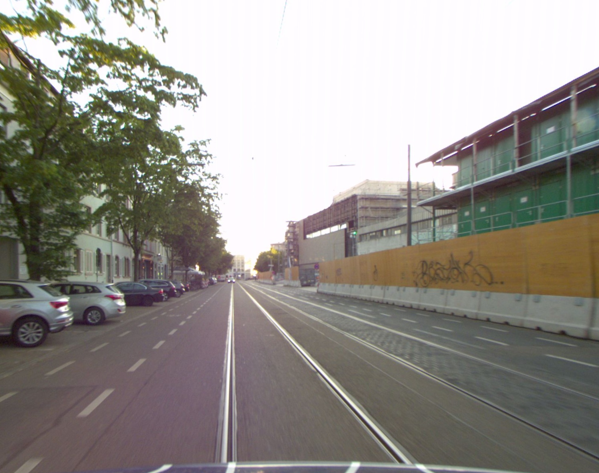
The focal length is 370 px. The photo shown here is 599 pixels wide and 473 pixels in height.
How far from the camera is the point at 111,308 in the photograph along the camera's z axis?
11272 mm

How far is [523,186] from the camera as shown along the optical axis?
19.9m

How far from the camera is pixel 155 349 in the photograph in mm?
7967

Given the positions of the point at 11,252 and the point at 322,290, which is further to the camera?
the point at 322,290

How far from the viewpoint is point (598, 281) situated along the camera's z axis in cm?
1004

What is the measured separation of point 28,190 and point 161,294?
12056 mm

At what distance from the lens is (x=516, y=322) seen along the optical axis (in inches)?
481

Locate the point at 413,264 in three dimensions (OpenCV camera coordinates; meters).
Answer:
(5.16, 1.42, 18.65)

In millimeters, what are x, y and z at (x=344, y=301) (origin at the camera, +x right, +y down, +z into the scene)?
(2675, 4267, 24260)

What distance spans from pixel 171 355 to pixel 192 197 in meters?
18.2

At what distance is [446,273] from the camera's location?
52.8 ft

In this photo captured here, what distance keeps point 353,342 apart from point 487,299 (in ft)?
21.5

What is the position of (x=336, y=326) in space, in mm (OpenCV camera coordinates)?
(1111, 2999, 12208)

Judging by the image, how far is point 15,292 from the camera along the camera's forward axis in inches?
292

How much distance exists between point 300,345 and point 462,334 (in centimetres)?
526

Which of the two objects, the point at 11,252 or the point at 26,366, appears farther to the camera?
the point at 11,252

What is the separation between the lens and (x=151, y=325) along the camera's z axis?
12.0 meters

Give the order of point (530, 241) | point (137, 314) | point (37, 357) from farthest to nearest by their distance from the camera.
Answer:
point (137, 314)
point (530, 241)
point (37, 357)

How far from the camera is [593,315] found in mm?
10005

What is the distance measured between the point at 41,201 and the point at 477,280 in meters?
14.2

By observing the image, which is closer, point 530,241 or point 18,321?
point 18,321

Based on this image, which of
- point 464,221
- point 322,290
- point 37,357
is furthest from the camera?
point 322,290

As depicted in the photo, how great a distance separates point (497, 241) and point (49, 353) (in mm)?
13667
